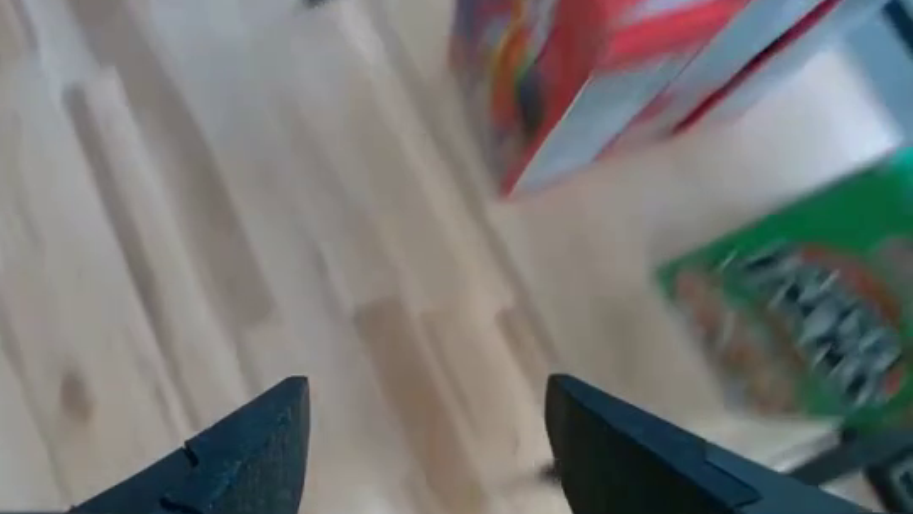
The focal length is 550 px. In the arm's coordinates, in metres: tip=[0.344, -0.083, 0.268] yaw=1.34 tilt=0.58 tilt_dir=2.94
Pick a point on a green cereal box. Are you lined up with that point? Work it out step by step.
Green cereal box: pixel (790, 295)
Going straight down, the gripper lands at: (404, 417)
Error right in the picture ≈ 0.120 m
Error up in the picture ≈ 0.035 m
Picture right, in the arm's axes = (cos(yaw), sin(yaw)) = (cos(1.34), sin(1.34)) = (0.229, 0.973)
Picture up, in the arm's axes = (-sin(yaw), cos(yaw)) = (-0.973, 0.229)
Move = error right * picture right + error up * picture up = 0.120 * (0.229, 0.973) + 0.035 * (-0.973, 0.229) = (-0.007, 0.125) m
Goal = tip + move = (0.344, -0.083) + (-0.007, 0.125) = (0.337, 0.042) m
Distance to move = sqrt((-0.007)^2 + 0.125^2) = 0.125 m
Lined up (within 0.02 m)? 0.125 >= 0.02, so no
